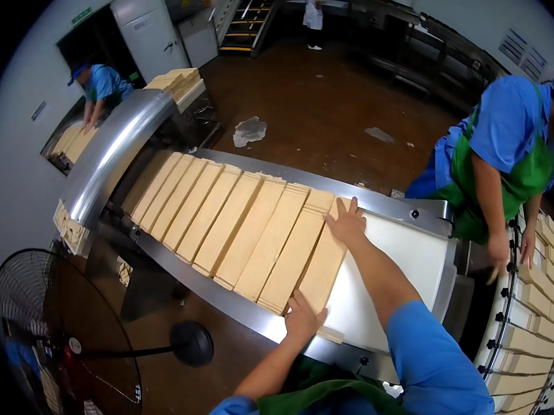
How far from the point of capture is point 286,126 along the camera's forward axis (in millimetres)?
2385

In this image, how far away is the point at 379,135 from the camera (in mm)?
2020

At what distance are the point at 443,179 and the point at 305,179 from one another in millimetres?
521

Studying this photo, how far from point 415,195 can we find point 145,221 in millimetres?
1161

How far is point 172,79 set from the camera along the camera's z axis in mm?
1317

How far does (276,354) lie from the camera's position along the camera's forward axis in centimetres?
38.6

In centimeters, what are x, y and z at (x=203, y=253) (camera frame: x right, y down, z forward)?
(-23.8, 14.6, 64.8)

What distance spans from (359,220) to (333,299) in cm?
23.8

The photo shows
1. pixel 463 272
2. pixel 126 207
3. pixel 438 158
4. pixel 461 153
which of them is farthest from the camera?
pixel 463 272

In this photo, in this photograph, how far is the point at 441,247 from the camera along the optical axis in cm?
51.1

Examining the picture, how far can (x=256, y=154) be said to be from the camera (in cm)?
203.9

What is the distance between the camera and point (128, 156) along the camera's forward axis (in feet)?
2.374

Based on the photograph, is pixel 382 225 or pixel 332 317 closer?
pixel 332 317

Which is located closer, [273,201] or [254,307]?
[254,307]

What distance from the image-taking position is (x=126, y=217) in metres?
0.865

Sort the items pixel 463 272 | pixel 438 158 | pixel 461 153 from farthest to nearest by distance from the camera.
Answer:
pixel 463 272 → pixel 438 158 → pixel 461 153

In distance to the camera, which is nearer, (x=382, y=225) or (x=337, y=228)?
(x=337, y=228)

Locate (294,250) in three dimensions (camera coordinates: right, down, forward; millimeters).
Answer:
(48, 120, 585)

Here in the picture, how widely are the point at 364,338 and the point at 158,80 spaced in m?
2.070

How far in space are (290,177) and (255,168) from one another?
0.153m

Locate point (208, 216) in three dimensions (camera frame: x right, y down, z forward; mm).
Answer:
(-238, 31, 706)

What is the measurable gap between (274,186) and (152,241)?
0.537 meters

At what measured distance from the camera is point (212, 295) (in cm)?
60.1
